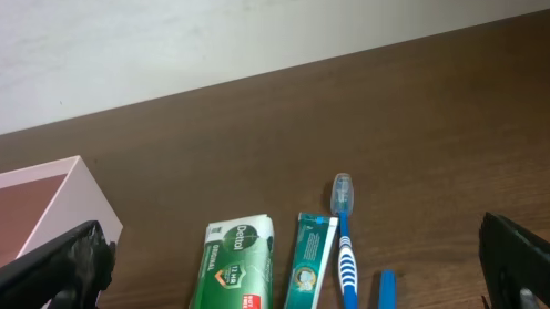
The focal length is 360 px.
Turn the image a quarter turn counterclockwise. Which of the green Dettol pack or the green toothpaste tube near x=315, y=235 would then be further right? Return JSON. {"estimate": "the green Dettol pack"}
If you scatter-plot the objects' pixel coordinates on matplotlib's default y-up axes without inverting them, which of the green toothpaste tube or the green Dettol pack is plotted higher? Return JSON. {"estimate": "the green Dettol pack"}
